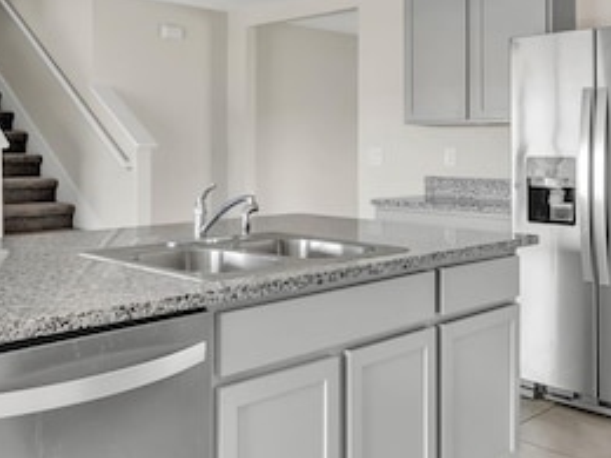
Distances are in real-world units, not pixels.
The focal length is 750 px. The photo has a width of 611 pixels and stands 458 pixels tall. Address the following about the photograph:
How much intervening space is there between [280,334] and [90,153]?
3.90m

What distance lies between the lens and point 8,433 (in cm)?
127

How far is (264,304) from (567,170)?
2.36m

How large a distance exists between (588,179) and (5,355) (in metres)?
2.96

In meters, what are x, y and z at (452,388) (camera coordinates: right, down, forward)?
(0.41, 0.46, 2.39)

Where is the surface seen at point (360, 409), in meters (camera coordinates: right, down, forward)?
(0.13, 0.46, 2.07)

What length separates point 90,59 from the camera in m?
5.27

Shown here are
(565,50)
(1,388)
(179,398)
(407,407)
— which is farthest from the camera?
(565,50)

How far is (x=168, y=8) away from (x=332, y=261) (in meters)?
4.29

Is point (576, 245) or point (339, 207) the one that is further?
point (339, 207)

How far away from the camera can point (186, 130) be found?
5.98 meters

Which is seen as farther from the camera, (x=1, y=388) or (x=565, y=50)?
(x=565, y=50)

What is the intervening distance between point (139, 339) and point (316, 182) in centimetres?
566

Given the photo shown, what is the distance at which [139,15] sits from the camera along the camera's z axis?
217 inches

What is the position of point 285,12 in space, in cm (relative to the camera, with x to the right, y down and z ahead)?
(-16, -169, 580)

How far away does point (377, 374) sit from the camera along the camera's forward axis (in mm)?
2111

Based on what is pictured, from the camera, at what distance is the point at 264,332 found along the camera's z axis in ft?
5.85

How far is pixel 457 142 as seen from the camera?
16.0 feet

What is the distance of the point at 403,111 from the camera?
5.04 m

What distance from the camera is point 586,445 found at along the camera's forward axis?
3.38 m

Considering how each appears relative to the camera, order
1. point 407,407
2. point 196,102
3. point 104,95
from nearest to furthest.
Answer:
1. point 407,407
2. point 104,95
3. point 196,102

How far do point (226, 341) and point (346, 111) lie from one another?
6.06 m

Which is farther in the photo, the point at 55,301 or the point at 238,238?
the point at 238,238
